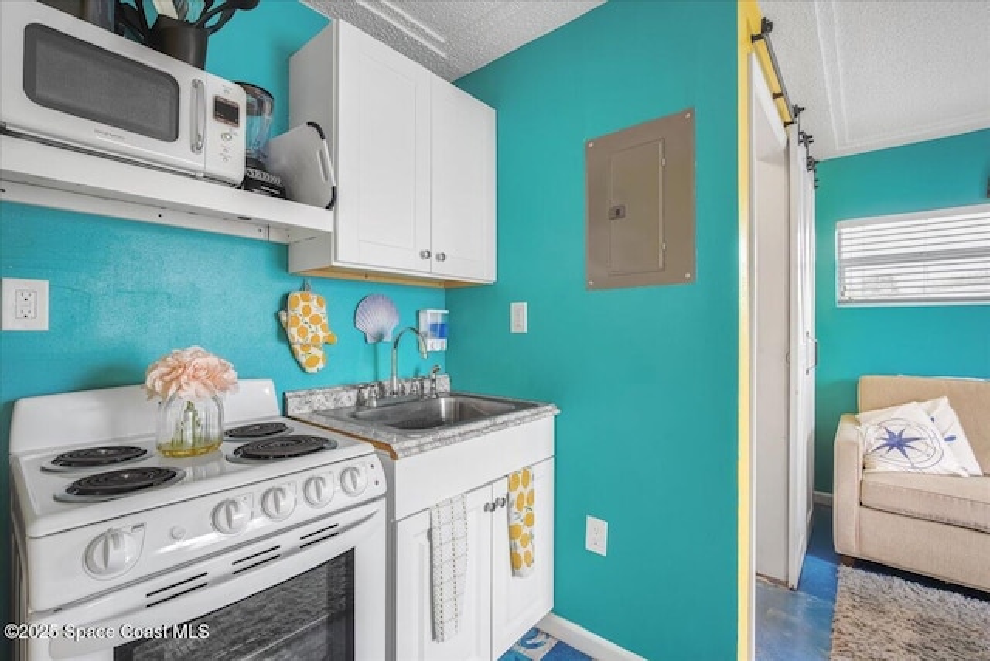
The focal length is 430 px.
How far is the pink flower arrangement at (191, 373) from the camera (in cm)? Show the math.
Edge pixels: (144, 378), (236, 372)
Actual size: about 22.6 cm
Size in the image = sqrt((236 - 144)^2 + (378 - 372)^2) = 92 px
Distance from the camera = focal length * actual size / size in the image = 430 * 22.6 / 92 = 105.6 cm
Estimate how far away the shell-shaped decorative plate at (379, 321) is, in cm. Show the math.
Edge pixels: (375, 293), (375, 343)
Actual size: about 21.9 cm
Size in the image = 343 - 293 = 50 px
Distance from the camera = focal length * actual size / size in the image = 430 * 21.9 / 50 = 188.3 cm
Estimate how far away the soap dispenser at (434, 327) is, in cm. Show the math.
Edge pixels: (433, 308), (433, 352)
Actual size: about 21.6 cm
Size in the image = 352 - 308 = 44 px
Distance from the camera = focal length * actual size / size in the image = 430 * 21.6 / 44 = 211.1 cm
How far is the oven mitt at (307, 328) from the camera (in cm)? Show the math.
Edge pixels: (292, 291), (323, 369)
Actual size: about 31.3 cm
Size in the image = sqrt((323 - 292)^2 + (369 - 291)^2) = 84 px
Distance from the camera = focal length * actual size / size in the image = 430 * 31.3 / 84 = 160.2 cm
